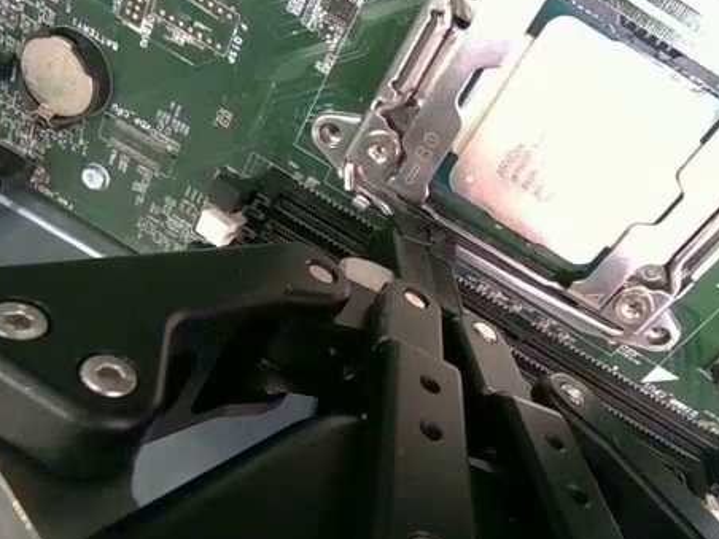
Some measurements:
Need depth of the surface at column 11, row 183 from the camera. Report lengths in inches. No need to be exact. The depth is 7 in.
Depth estimate for the cpu cover located at column 411, row 129, please. Report lengths in inches. No need to be exact. 5 in or so.
How far apart are the surface at column 325, row 202 and the surface at column 11, row 183 in real space, point to point? Report lengths in inches. No need to be exact. roughly 4 in
camera to the green motherboard located at column 178, row 7 distance pls
Report lengths in inches. No need to be exact. It's 6 in away.
Please report how much more distance separates the camera from the surface at column 517, row 24 than from the surface at column 108, row 337. Report lengths in inches. No need to be exact. The surface at column 517, row 24 is farther by 2 in.
